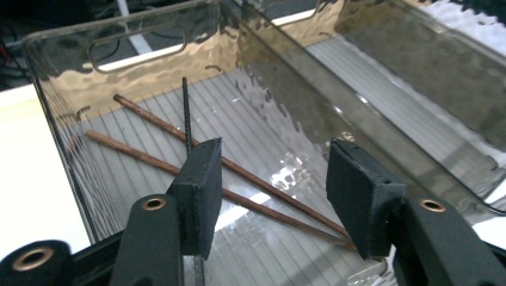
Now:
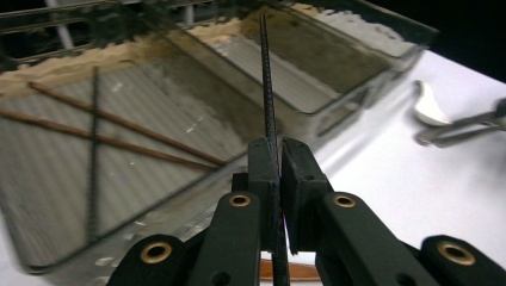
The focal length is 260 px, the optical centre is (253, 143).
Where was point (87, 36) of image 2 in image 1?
[178, 40]
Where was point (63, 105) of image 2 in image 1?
[151, 127]
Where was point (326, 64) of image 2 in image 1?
[460, 93]
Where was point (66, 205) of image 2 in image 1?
hidden
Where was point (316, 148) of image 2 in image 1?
hidden
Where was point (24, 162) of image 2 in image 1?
[118, 207]
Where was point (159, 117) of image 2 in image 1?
[258, 151]
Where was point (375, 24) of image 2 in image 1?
out of view
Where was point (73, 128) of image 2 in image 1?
[165, 162]
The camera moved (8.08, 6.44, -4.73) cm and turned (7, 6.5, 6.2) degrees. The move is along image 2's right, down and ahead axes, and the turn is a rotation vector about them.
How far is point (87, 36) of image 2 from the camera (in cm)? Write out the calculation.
In image 1: (178, 40)
Lens distortion: small
Without the rotation = (178, 40) rotated by (-7, -6.5, -6.2) degrees = (139, 82)
Parallax in x = 139 - 87 = 52 px
Pixels from centre = 139 - 253 = -114 px
Depth = (focal length * move right - pixels from centre * move ahead) / parallax = (260 * 8.08 - (-114) * (-4.73)) / 52 = (2100.8 - 539.22) / 52 = 1561.58 / 52 = 30.0 cm
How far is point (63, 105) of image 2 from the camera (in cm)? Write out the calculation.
In image 1: (151, 127)
Lens distortion: small
Without the rotation = (151, 127) rotated by (-7, -6.5, -6.2) degrees = (115, 172)
Parallax in y = 172 - 105 = 67 px
Pixels from centre = 172 - 143 = 29 px
Depth = (focal length * move down - pixels from centre * move ahead) / parallax = (260 * 6.44 - 29 * (-4.73)) / 67 = (1674.4 - (-137.17)) / 67 = 1811.57 / 67 = 27.0 cm
